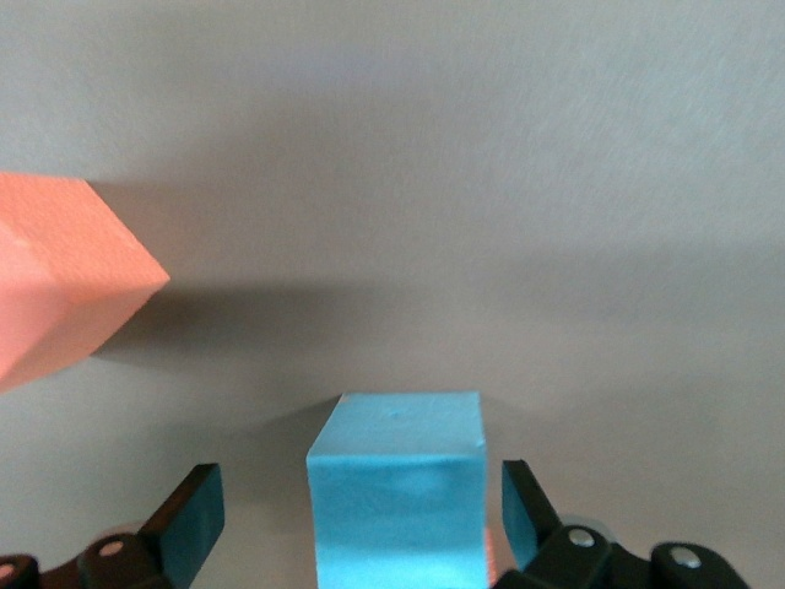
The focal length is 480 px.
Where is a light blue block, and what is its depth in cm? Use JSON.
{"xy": [396, 459], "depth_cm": 15.9}
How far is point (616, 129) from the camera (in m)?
0.189
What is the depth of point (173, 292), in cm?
22.2
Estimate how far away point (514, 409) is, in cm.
21.4
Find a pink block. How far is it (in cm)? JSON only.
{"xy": [77, 273], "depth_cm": 17.4}
